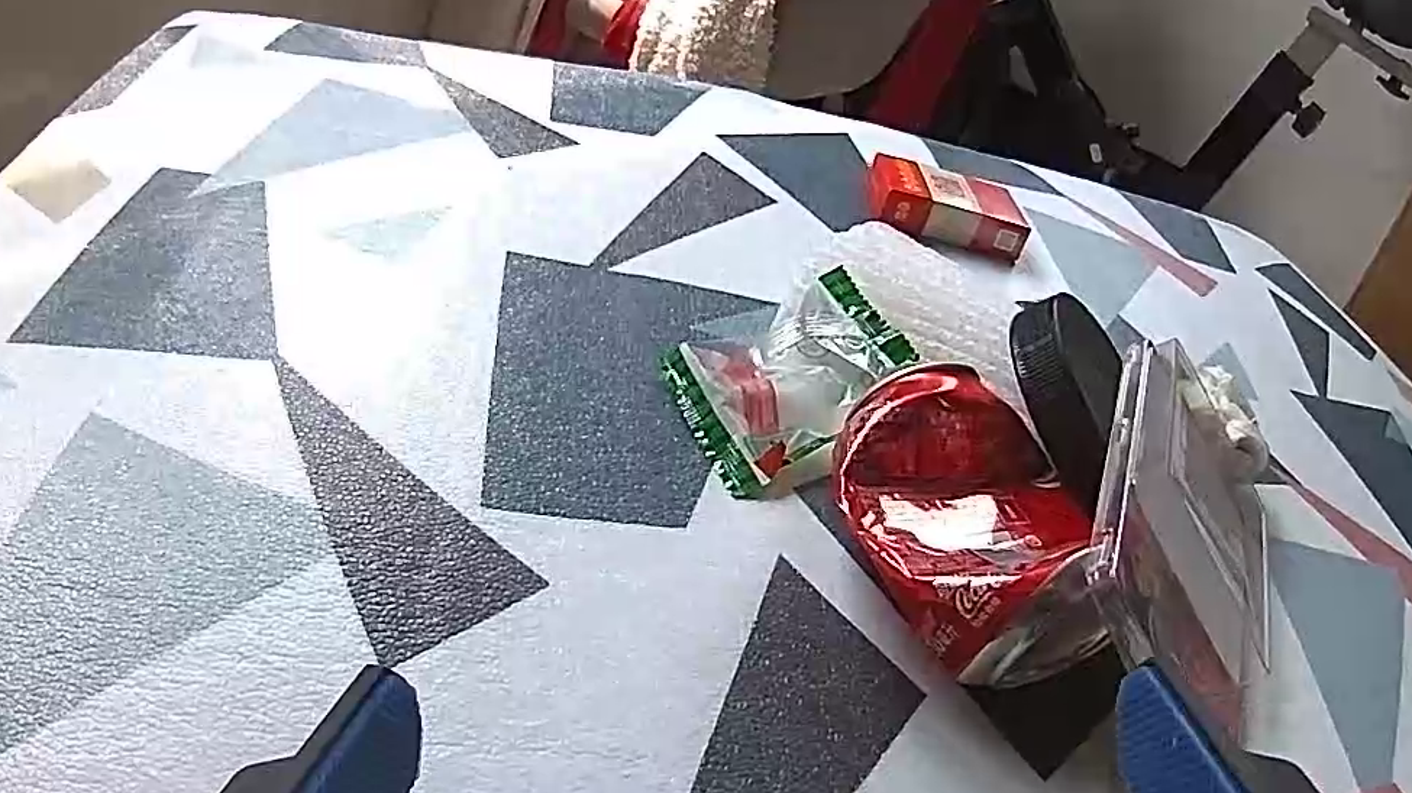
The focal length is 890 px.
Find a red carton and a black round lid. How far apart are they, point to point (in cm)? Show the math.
Red carton: pixel (943, 207), depth ~ 47.8 cm
Black round lid: pixel (1065, 379), depth ~ 29.4 cm
Difference across the image ~ 10.3 cm
Depth difference = 47.8 - 29.4 = 18.4 cm
Straight-line distance = sqrt(difference across the image**2 + depth difference**2) = sqrt(10.3**2 + 18.4**2) = 21.1 cm
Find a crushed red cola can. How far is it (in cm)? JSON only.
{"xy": [955, 508], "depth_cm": 26.8}
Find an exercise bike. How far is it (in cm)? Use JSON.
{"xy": [1283, 71], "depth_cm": 98.4}
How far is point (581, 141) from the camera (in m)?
0.467
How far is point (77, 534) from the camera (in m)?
0.198
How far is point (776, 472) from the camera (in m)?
0.306
